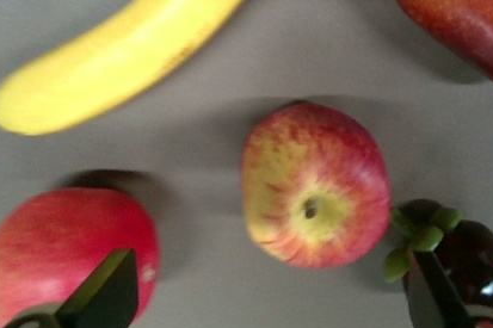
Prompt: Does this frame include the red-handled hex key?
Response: no

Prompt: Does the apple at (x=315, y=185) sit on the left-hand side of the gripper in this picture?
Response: no

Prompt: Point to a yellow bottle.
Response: no yellow bottle in this image

